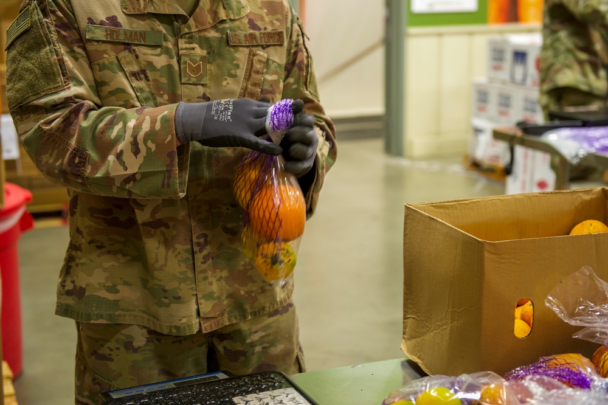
Give me the longest visible dimension of the plastic bag of oranges at pixel <271, 205>. Measure in meters. -> 0.27 metres
Ignore everything else; how wide is the plastic bag of oranges at pixel <271, 205> in meters? -> 0.10 metres
The orange fruit at pixel <278, 212> less wide than 0.039 metres? -> no
